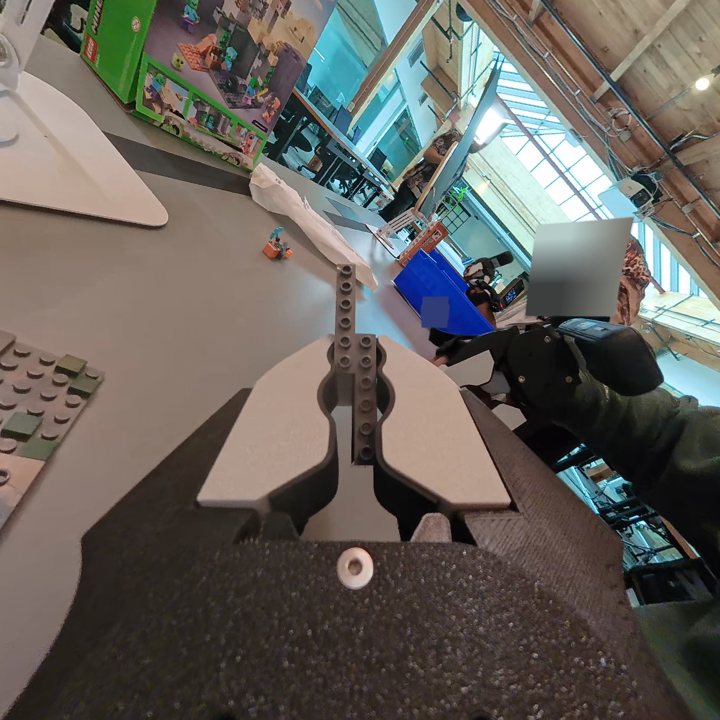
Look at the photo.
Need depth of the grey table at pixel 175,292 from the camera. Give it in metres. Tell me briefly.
Roughly 0.21 m from the viewpoint.
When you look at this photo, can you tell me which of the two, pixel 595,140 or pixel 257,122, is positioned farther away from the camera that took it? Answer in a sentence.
Pixel 595,140 is deeper.
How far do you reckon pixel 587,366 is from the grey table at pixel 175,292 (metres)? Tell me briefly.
Looks like 0.31 m.
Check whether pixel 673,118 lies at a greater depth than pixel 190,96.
yes
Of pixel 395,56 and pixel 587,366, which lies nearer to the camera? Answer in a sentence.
Pixel 587,366 is the nearer one.
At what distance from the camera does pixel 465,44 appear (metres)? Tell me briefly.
Around 4.89 m.
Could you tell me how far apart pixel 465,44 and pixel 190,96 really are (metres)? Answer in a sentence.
It's about 6.87 m.
